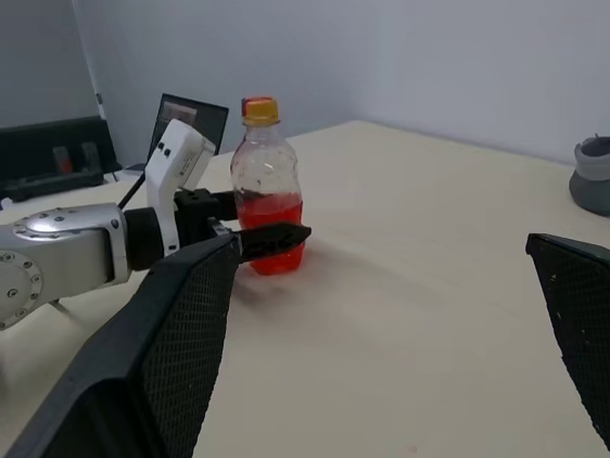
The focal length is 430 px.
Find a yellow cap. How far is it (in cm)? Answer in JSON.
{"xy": [258, 110], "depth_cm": 34.6}
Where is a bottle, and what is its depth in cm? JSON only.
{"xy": [264, 163], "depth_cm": 35.3}
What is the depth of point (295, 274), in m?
0.397
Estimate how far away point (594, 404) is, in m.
0.077
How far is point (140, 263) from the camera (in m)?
0.316
